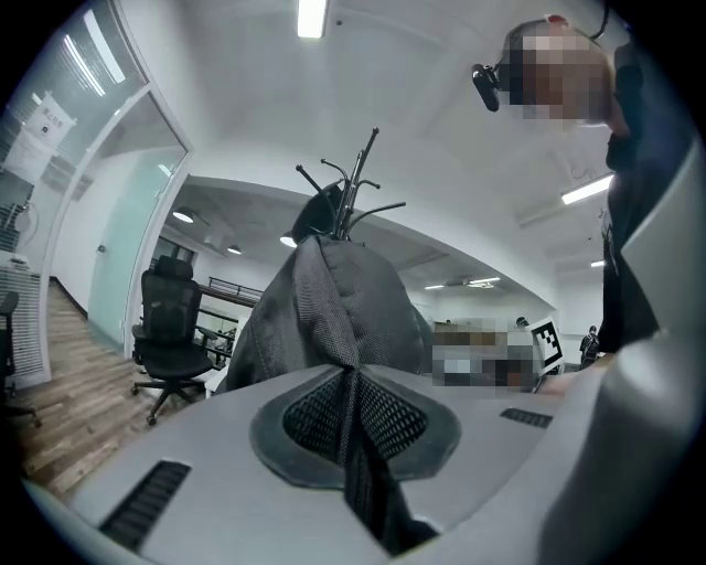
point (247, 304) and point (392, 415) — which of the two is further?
point (247, 304)

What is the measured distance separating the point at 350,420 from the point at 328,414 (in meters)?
0.019

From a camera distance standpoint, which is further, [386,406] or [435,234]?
[435,234]

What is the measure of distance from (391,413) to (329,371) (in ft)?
0.137

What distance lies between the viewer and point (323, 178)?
172.0 centimetres

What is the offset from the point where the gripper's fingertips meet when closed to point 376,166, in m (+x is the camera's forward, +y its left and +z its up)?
(1.751, -0.318, 1.534)

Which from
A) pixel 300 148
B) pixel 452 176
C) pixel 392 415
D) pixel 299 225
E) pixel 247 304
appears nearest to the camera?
pixel 392 415

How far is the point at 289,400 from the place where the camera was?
0.205 feet

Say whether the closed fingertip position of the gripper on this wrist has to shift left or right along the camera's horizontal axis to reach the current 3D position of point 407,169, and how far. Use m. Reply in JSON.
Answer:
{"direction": "right", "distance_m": 0.762}

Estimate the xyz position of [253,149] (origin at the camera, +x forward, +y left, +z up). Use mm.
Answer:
(1535, 1192, 1618)

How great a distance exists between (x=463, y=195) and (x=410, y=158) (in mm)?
1036

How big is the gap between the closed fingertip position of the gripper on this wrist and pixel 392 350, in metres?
0.033

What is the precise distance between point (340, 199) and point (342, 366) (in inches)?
23.03

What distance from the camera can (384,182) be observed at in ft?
6.098

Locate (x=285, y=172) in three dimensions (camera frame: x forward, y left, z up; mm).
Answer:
(1625, 749, 1246)

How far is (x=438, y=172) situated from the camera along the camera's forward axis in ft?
6.751

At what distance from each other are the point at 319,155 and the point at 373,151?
2.336 ft

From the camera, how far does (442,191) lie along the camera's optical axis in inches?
82.03

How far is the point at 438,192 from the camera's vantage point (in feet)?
6.770

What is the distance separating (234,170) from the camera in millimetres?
1463

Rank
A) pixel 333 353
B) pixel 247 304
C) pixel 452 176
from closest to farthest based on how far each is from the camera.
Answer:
pixel 333 353, pixel 247 304, pixel 452 176

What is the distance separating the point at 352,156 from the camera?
183.2cm

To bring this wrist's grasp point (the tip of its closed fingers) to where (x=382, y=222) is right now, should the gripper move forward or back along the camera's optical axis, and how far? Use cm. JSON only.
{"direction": "forward", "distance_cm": 174.6}

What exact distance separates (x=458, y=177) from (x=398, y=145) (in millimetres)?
1085

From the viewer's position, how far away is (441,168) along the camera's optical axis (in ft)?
6.754

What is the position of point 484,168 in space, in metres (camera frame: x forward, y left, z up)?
(1.943, -2.156, 1.841)
